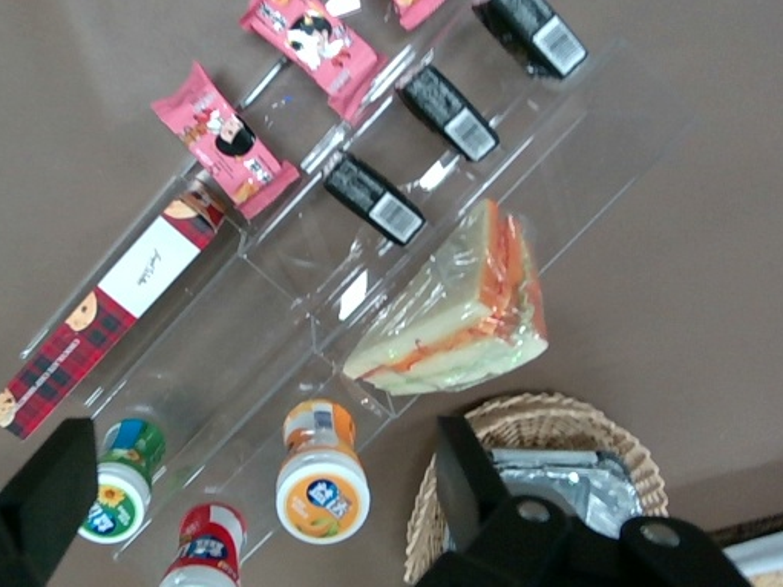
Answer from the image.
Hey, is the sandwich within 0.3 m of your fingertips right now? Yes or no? Yes
